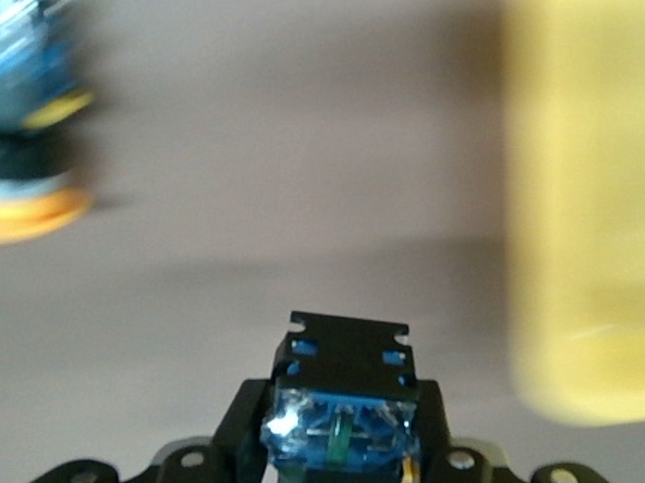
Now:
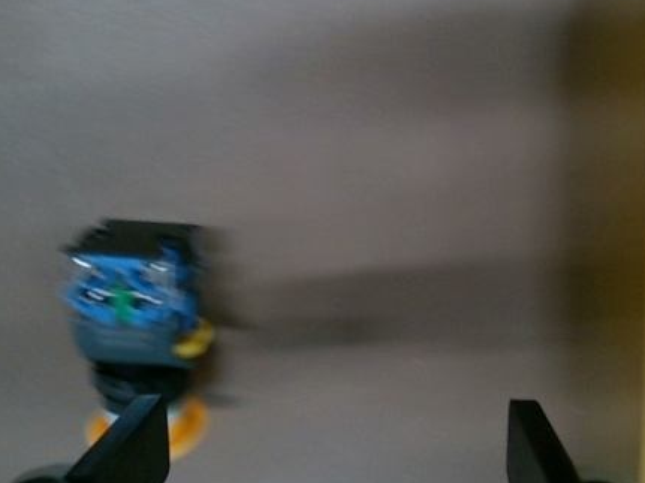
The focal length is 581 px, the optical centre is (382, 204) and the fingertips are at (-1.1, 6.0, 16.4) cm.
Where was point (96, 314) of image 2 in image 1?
out of view
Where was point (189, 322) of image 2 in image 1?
[43, 83]
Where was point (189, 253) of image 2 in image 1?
out of view
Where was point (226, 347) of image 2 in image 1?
[108, 137]
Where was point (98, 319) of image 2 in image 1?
out of view
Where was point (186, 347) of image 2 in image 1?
[39, 114]
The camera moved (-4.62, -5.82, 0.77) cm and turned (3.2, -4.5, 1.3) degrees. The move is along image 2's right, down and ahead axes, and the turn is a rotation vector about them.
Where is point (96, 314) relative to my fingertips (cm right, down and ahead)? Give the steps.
In image 1: out of view, so can't triangulate
Depth by eye: about 17.8 cm
Right of the camera = (x - centre x) * depth / focal length = (96 - 382) * 17.8 / 581 = -8.8 cm
Down from the camera = (y - centre y) * depth / focal length = (314 - 204) * 17.8 / 581 = 3.4 cm
Offset = (right, down, depth) - fingertips = (-8.8, 3.4, 17.8) - (-1.1, 6.0, 16.4) = (-7.7, -2.6, 1.4) cm
Between the fingers? no
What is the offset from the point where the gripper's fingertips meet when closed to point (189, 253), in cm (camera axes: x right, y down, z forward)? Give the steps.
In image 1: out of view, so can't triangulate
Depth by eye: about 18.7 cm
Right of the camera = (x - centre x) * depth / focal length = (189 - 382) * 18.7 / 581 = -6.2 cm
Down from the camera = (y - centre y) * depth / focal length = (253 - 204) * 18.7 / 581 = 1.6 cm
Offset = (right, down, depth) - fingertips = (-6.2, 1.6, 18.7) - (-1.1, 6.0, 16.4) = (-5.1, -4.4, 2.3) cm
Between the fingers? no
